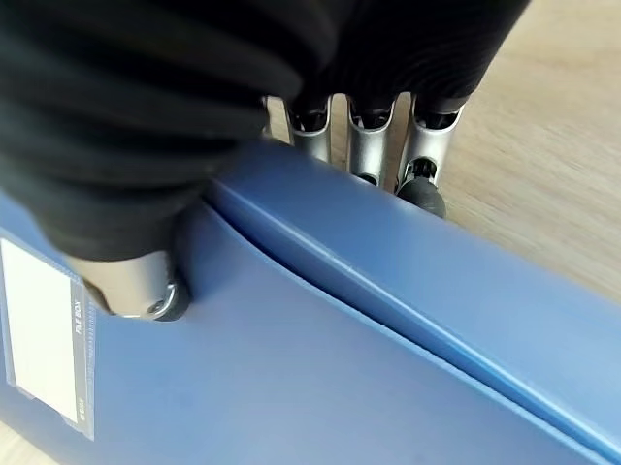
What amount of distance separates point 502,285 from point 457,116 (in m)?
0.07

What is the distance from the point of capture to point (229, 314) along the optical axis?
92 millimetres

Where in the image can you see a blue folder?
[387,368]

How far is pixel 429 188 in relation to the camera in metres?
0.13

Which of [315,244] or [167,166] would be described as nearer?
[167,166]

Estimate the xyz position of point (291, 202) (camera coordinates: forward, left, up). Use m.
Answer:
(0.083, 0.002, 0.012)

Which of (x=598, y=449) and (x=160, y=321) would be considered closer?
(x=598, y=449)

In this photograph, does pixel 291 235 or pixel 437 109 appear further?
pixel 437 109

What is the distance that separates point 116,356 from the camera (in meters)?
0.12

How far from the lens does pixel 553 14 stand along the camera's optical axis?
0.422 ft

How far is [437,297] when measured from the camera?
83 millimetres

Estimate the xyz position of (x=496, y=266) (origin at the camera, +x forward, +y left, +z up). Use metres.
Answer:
(0.098, -0.063, -0.006)

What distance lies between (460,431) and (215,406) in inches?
3.10

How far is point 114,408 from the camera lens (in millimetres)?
141

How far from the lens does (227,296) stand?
0.299ft

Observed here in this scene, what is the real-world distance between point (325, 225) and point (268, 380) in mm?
51

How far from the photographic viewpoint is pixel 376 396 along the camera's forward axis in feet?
0.27
